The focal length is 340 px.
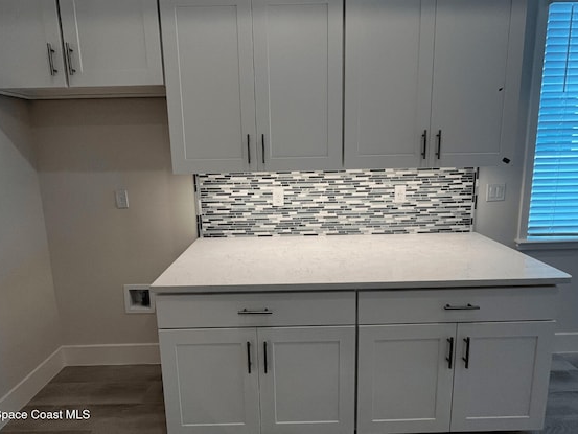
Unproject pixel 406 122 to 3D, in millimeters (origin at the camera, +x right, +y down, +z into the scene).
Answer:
(589, -474, 1731)

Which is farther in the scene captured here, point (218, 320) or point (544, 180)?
point (544, 180)

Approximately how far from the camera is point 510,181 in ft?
7.00

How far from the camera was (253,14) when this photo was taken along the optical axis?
1617mm

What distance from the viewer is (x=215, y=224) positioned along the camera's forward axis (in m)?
2.15

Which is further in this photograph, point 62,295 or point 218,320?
point 62,295

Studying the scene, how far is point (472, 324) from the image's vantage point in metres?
1.51

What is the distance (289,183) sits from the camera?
6.86 feet

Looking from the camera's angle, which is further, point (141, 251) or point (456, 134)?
point (141, 251)

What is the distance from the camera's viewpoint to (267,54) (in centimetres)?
166

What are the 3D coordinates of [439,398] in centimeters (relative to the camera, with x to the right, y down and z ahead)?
(69, 83, 158)

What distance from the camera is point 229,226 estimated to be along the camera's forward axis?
7.05ft

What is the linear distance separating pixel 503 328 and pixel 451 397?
40 cm

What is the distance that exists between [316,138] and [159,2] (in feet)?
3.19

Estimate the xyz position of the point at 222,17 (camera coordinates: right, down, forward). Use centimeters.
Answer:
(-32, -94, 162)

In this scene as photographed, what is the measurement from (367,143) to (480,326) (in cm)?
99

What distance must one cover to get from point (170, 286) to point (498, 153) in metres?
1.72

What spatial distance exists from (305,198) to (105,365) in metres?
1.78

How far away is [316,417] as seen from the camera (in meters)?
1.59

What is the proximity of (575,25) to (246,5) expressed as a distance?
6.30 feet

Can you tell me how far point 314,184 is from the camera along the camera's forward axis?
209cm
